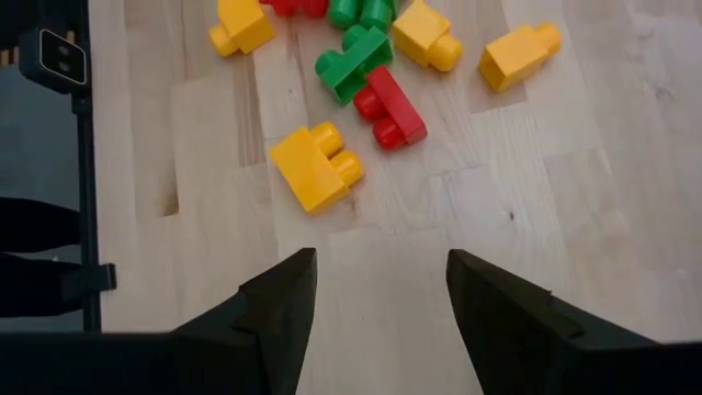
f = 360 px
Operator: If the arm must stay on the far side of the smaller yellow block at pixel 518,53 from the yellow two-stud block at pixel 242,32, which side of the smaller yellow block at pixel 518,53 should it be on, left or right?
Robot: right
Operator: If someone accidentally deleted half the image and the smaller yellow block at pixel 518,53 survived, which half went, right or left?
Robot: left
